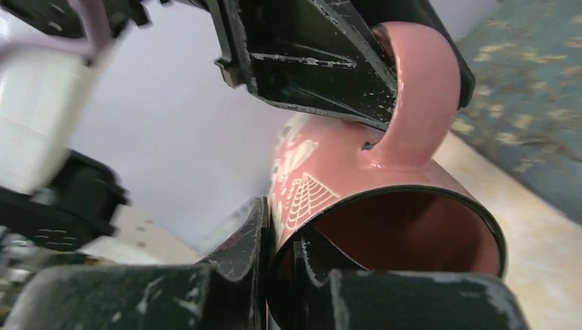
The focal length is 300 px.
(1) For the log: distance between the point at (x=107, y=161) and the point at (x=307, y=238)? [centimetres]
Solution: approx. 70.0 centimeters
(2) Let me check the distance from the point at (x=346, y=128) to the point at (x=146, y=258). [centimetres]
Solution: approx. 35.6 centimeters
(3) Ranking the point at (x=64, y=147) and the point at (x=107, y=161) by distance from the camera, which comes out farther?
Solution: the point at (x=107, y=161)
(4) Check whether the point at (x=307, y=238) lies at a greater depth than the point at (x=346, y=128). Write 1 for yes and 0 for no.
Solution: 0
